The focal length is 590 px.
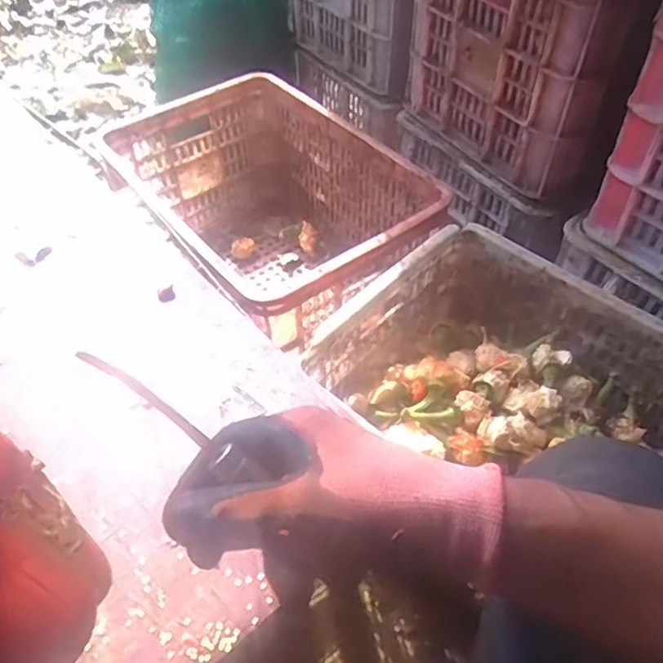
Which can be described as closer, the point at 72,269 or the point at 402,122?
the point at 72,269

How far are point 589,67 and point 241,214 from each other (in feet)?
2.418

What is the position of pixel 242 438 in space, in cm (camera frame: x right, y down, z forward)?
(-4.5, 5.4, 29.6)

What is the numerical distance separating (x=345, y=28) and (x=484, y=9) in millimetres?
344

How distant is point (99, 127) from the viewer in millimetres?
1531

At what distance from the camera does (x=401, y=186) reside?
0.941 meters

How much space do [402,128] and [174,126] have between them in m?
0.411

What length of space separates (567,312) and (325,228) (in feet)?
1.881

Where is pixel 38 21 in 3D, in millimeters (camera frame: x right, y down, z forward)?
(-992, -1050, 2000)

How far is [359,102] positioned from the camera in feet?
3.568

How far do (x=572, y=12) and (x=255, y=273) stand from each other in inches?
27.36

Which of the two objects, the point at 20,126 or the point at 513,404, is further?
the point at 20,126

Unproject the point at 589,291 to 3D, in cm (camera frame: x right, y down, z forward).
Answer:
(31.3, -4.8, 71.8)

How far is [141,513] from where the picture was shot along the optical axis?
47.0 centimetres

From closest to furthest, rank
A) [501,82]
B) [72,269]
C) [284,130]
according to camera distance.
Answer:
[72,269], [501,82], [284,130]

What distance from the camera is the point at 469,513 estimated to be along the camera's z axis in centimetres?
26.3

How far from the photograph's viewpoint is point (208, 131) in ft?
3.681

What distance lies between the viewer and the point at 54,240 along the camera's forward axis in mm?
689

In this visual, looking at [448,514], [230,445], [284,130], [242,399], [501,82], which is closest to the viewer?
[448,514]

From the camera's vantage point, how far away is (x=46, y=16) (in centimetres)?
203.1

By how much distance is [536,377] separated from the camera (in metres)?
0.776

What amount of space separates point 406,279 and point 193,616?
0.476 meters
